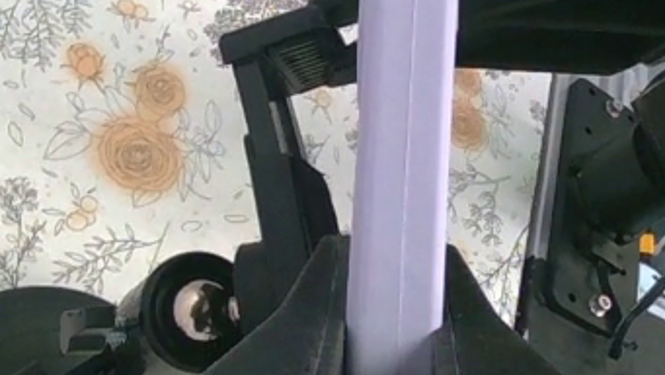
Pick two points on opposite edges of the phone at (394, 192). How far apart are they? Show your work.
True span ≈ 1.1 cm
Endpoints: (355, 191), (447, 195)
Span in the image = √((447 − 355)² + (195 − 191)²) = 92 px
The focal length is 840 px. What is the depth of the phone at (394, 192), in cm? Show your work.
Depth = focal length × true span / span in the image = 840 × 1.1 / 92 = 10.0 cm
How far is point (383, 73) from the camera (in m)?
0.107
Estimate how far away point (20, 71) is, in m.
0.399
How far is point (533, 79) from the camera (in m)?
0.621
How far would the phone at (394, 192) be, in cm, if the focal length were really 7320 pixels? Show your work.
Depth = focal length × true span / span in the image = 7320 × 1.1 / 92 = 87.5 cm
